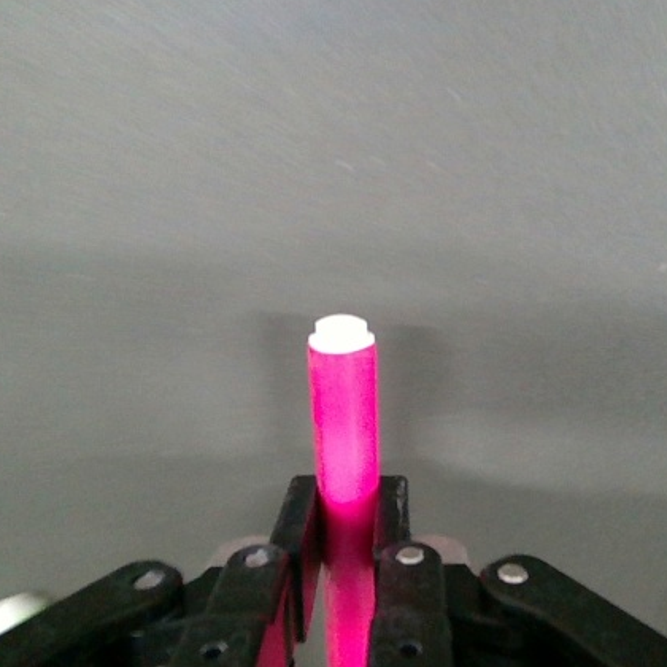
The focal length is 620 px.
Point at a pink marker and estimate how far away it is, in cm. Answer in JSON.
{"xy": [343, 351], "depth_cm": 13.6}
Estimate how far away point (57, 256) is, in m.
0.17
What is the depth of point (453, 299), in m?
0.17
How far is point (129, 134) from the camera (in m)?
0.17
